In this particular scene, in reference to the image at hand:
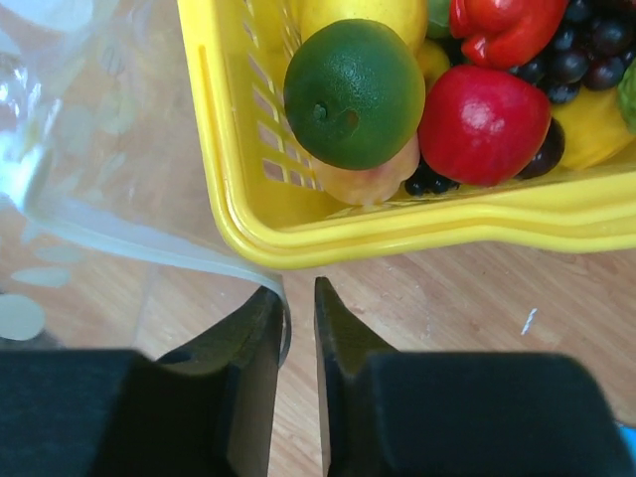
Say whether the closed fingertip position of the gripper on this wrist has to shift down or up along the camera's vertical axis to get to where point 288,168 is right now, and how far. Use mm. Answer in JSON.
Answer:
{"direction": "up", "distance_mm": 54}

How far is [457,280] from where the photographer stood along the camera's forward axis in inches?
13.90

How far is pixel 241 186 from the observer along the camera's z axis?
0.402ft

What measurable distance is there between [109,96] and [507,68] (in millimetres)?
333

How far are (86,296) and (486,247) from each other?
384mm

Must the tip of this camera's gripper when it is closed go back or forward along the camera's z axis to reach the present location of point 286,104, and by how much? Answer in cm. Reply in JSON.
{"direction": "forward", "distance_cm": 5.8}

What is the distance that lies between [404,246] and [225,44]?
0.09m

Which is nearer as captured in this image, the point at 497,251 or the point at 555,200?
the point at 555,200

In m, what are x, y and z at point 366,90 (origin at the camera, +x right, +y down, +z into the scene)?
(0.024, -0.068, 0.181)

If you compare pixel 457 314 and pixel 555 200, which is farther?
pixel 457 314

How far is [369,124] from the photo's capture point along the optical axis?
0.19 metres

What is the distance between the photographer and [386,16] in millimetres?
219

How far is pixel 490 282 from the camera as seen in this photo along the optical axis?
35.1 cm

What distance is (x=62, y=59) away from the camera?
1.153 ft

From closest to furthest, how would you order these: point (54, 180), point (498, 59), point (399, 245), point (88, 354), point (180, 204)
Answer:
point (88, 354) < point (399, 245) < point (498, 59) < point (180, 204) < point (54, 180)

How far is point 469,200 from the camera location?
12.3 centimetres

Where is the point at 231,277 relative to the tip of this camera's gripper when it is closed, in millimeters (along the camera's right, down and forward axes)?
(-73, 20, 218)

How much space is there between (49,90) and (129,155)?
100mm

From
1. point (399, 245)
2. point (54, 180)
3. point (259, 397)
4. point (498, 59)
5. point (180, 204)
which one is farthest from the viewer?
point (54, 180)

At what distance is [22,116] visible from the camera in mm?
368

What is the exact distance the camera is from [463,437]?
0.03m

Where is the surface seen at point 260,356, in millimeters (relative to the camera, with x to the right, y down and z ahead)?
(-12, 28, 88)

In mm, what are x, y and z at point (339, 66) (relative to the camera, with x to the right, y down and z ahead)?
(11, -80, 182)

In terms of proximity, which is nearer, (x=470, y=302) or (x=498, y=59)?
(x=498, y=59)

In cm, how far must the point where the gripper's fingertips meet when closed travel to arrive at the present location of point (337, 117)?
9.0

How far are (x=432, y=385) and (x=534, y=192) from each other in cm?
11.1

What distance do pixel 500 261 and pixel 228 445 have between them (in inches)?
13.45
